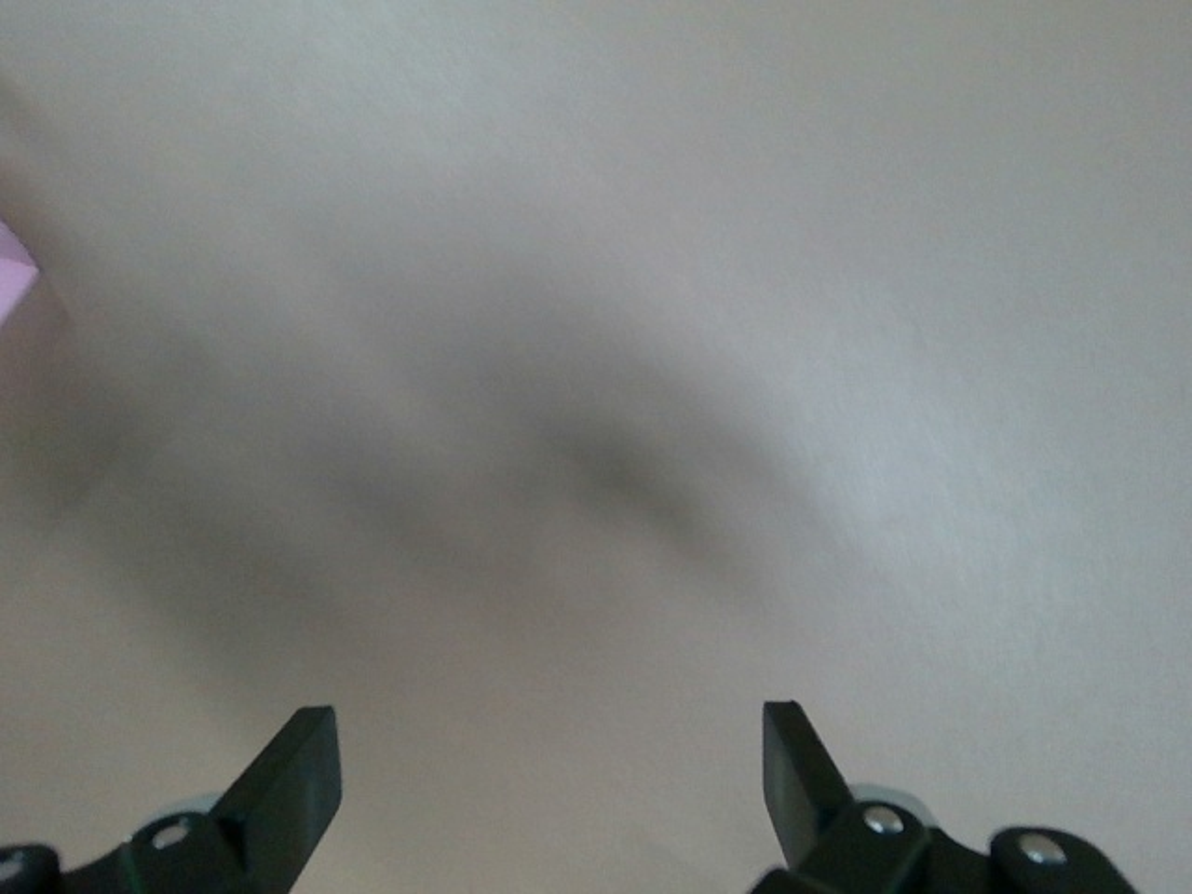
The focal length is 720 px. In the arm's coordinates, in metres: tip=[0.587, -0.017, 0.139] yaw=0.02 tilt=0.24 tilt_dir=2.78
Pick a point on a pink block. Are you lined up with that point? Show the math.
Pink block: pixel (19, 270)
Spot straight below the gripper: (649, 581)
Offset right in the picture: about -0.323 m
Offset up in the picture: about 0.149 m
Picture right, in the arm's axes = (cos(yaw), sin(yaw)) = (cos(0.02), sin(0.02)) = (1.000, 0.020)
Picture up, in the arm's axes = (-sin(yaw), cos(yaw)) = (-0.020, 1.000)
Move = offset right * picture right + offset up * picture up = -0.323 * (1.000, 0.020) + 0.149 * (-0.020, 1.000) = (-0.326, 0.143) m
Goal = tip + move = (0.587, -0.017) + (-0.326, 0.143) = (0.261, 0.126) m
Distance to move = sqrt((-0.326)^2 + 0.143^2) = 0.356 m
Lined up (within 0.02 m)? 0.356 >= 0.02, so no
